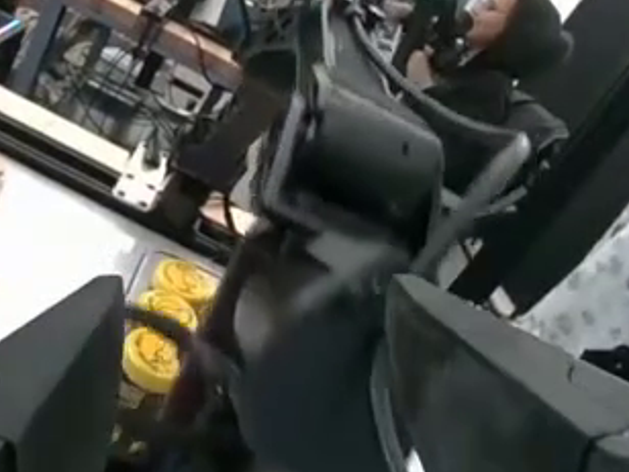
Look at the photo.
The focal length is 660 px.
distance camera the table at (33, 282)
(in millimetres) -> 607
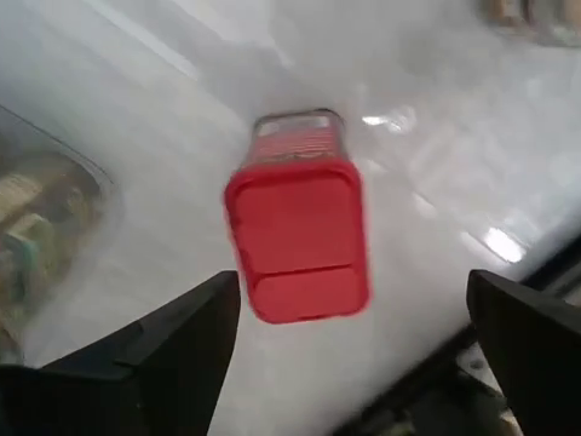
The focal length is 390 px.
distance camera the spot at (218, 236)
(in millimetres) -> 238
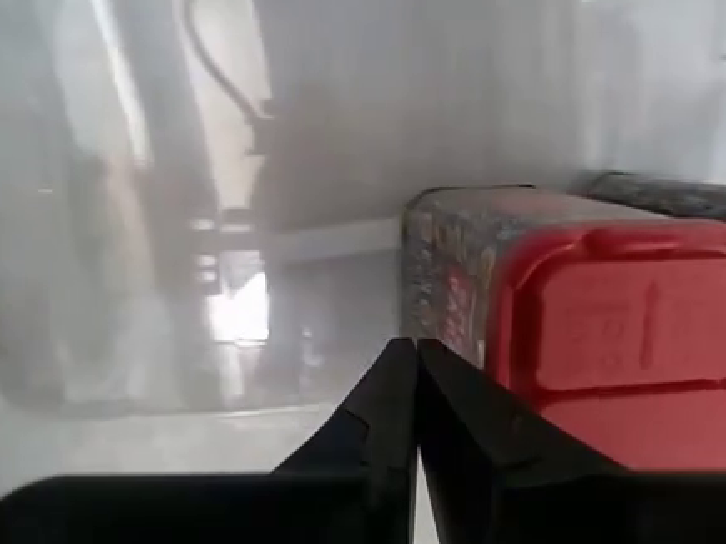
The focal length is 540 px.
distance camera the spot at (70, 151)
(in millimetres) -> 150
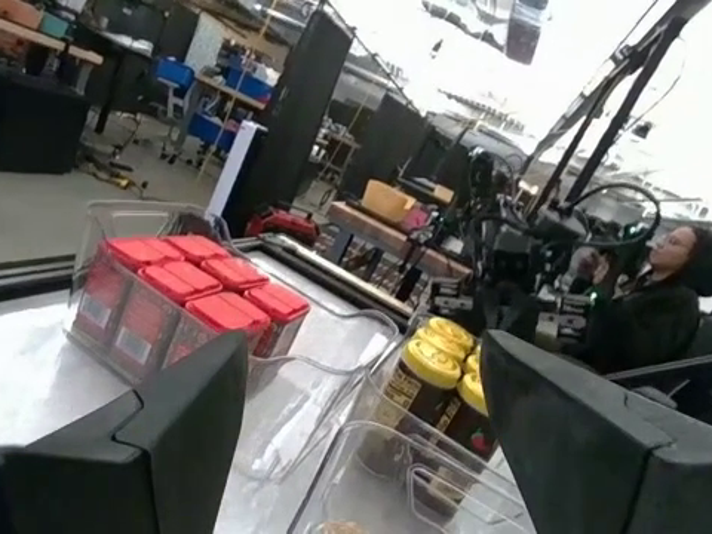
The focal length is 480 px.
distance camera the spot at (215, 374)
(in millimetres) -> 80
